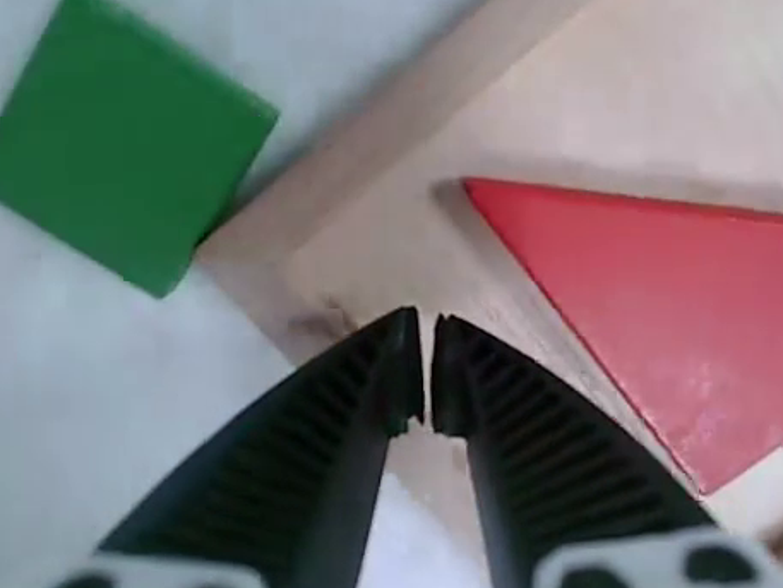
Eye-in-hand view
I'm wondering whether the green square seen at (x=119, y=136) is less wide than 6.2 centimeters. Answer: Yes.
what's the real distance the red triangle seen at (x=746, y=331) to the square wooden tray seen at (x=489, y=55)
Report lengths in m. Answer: 0.065
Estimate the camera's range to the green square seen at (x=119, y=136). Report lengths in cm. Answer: 12.6
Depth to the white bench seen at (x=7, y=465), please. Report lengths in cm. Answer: 14.0
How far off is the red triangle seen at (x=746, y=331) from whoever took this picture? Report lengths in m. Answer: 0.134
